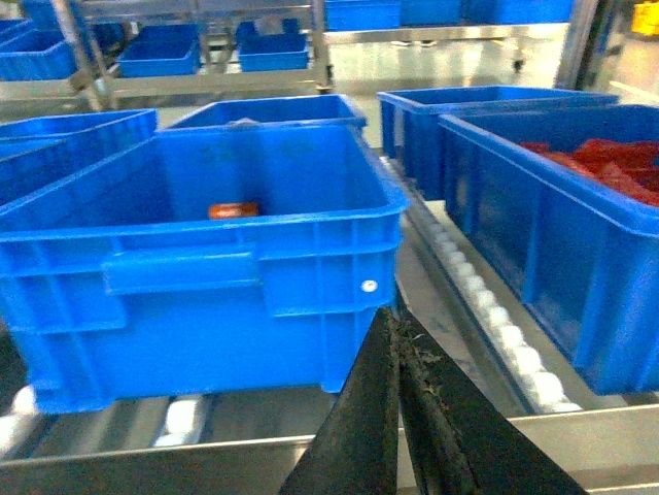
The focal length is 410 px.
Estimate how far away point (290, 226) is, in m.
0.28
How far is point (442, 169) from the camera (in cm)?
74.5
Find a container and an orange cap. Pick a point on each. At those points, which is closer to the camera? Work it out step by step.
Container: at (185, 274), depth: about 27.4 cm
Orange cap: at (235, 209), depth: about 66.3 cm
Depths: 27.4 < 66.3
Closer: container
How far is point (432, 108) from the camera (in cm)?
70.0
